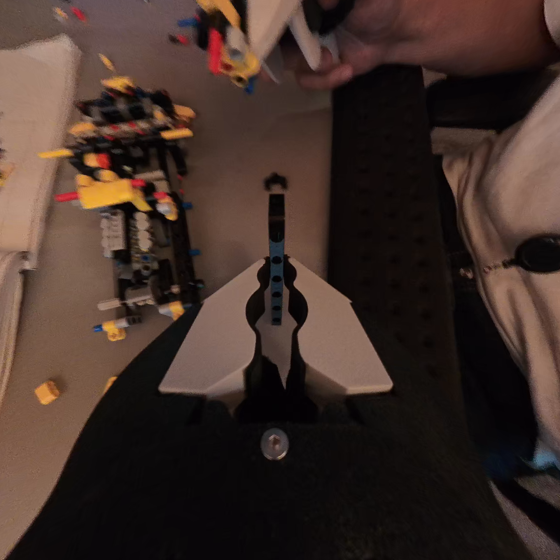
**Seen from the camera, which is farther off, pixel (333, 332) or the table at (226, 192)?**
The table at (226, 192).

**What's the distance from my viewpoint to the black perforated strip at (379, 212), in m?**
~0.209 m.

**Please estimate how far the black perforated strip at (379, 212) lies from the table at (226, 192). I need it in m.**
~0.146 m.

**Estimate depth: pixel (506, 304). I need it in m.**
~0.220 m.

